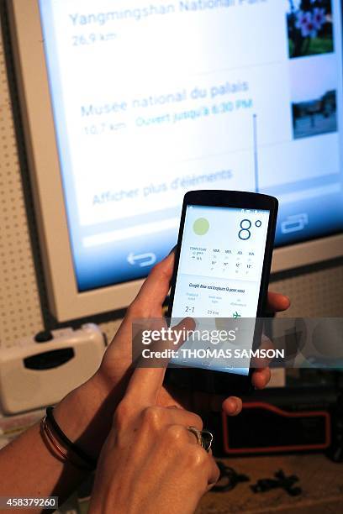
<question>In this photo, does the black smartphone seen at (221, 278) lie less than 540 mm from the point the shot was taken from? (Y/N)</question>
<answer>N</answer>
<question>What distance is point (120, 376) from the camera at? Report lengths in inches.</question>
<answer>27.0 in</answer>
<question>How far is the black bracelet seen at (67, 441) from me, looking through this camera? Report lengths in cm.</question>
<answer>68.1 cm</answer>
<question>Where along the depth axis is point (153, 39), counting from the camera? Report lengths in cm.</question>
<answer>84.0 cm</answer>
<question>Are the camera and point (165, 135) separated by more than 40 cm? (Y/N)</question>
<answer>Y</answer>
